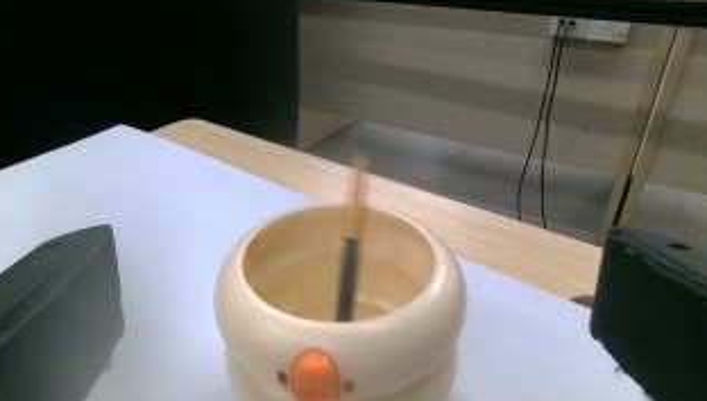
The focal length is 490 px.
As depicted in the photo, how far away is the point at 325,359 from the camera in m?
0.161

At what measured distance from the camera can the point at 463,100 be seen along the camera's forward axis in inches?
58.47

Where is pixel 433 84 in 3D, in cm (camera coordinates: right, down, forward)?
(23.9, -34.8, 151.6)

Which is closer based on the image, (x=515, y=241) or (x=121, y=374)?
(x=121, y=374)

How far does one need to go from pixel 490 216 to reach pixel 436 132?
1.165 metres

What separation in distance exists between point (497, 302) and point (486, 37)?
3.934ft

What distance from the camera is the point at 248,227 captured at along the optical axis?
1.294 feet

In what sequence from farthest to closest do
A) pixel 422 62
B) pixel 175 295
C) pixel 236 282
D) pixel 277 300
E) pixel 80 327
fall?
pixel 422 62 → pixel 175 295 → pixel 277 300 → pixel 236 282 → pixel 80 327

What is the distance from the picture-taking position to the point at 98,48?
1.191 m

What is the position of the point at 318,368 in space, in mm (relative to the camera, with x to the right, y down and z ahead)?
(-12, 55, 161)

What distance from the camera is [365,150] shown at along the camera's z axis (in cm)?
204.7

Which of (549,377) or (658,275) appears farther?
(549,377)

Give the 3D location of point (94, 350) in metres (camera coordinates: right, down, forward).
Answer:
(-0.040, 0.023, 0.072)

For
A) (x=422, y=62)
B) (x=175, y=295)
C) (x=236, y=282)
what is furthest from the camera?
(x=422, y=62)

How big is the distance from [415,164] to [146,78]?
102.6cm

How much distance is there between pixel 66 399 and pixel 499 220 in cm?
41.1

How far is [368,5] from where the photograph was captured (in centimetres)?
152.1

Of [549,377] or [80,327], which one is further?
[549,377]

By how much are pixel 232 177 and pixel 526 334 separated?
295 mm

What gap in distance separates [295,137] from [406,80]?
39.7 cm

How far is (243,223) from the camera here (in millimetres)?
399

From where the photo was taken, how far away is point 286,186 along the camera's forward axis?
0.491 meters

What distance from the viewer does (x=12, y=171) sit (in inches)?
19.02
